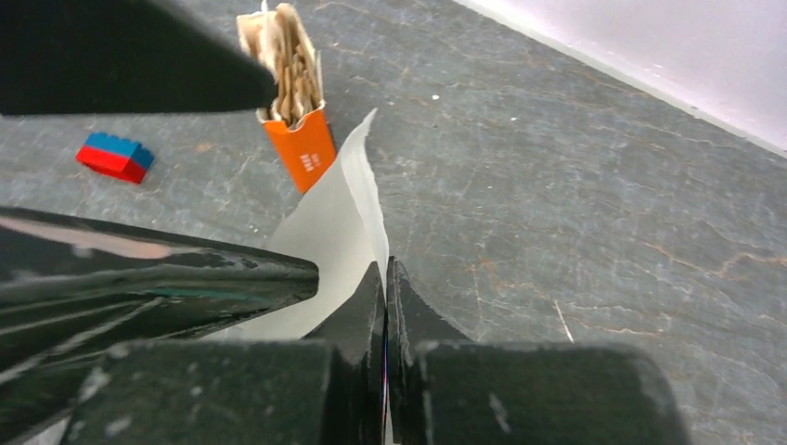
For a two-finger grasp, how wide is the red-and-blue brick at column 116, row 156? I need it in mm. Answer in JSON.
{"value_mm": 45}
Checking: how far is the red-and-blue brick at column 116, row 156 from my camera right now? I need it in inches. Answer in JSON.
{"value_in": 17.7}
